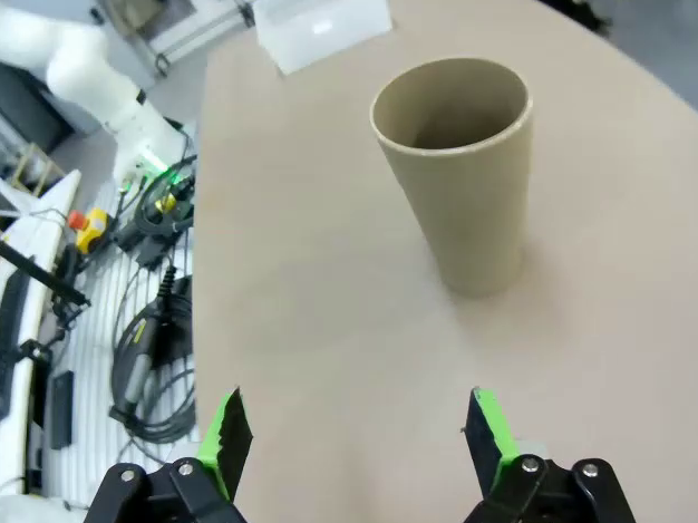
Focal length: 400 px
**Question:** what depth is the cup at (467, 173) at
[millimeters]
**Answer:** The camera is separated from the cup at (467, 173) by 179 millimeters.

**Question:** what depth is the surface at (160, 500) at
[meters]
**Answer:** The surface at (160, 500) has a depth from the camera of 0.081 meters.

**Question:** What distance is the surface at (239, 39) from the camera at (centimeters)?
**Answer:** The depth of the surface at (239, 39) is 80.2 centimeters.

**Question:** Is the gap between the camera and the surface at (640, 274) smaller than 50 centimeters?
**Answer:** Yes.

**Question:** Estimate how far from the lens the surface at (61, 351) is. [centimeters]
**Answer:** The surface at (61, 351) appears at a camera distance of 66.7 centimeters.

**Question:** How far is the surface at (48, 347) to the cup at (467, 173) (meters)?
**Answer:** A straight line from the surface at (48, 347) to the cup at (467, 173) would be 0.833 meters long.

